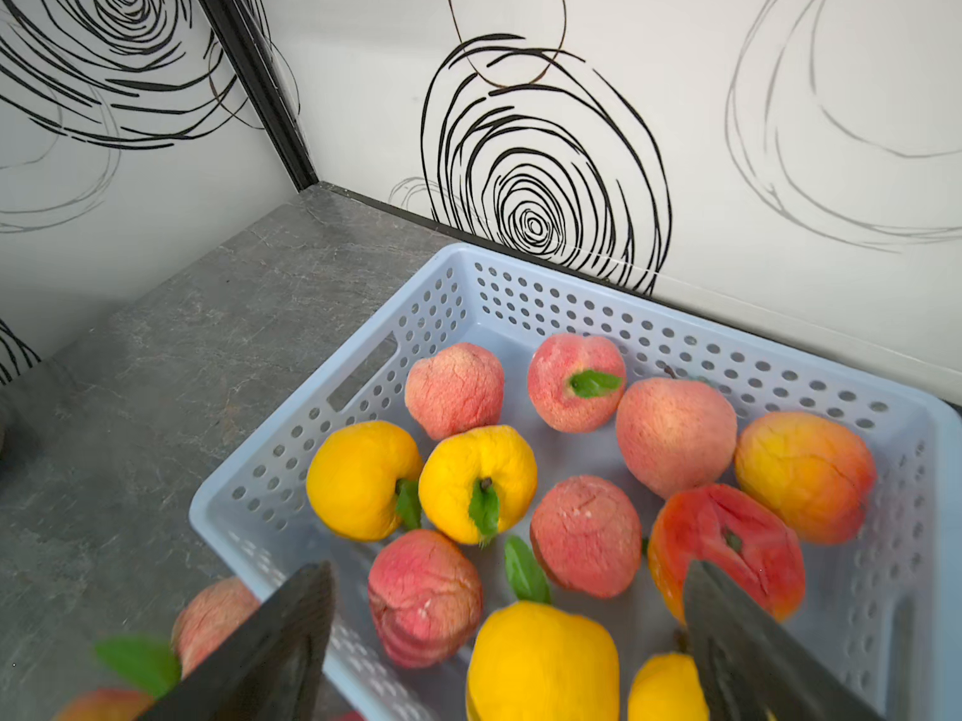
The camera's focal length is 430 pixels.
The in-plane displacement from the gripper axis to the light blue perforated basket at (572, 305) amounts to 0.05m right and 0.04m down.
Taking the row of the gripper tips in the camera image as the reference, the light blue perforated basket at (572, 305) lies above it.
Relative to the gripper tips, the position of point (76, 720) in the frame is lower.
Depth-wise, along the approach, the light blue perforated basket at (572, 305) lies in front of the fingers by 0.24m.
